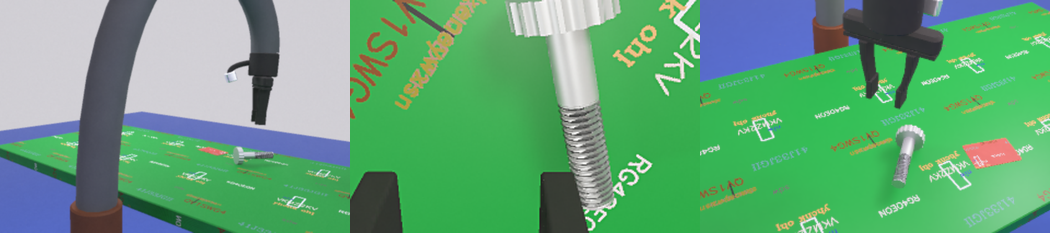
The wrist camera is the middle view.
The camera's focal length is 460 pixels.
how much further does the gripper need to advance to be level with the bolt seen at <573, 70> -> 89 mm
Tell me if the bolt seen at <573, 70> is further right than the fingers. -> yes
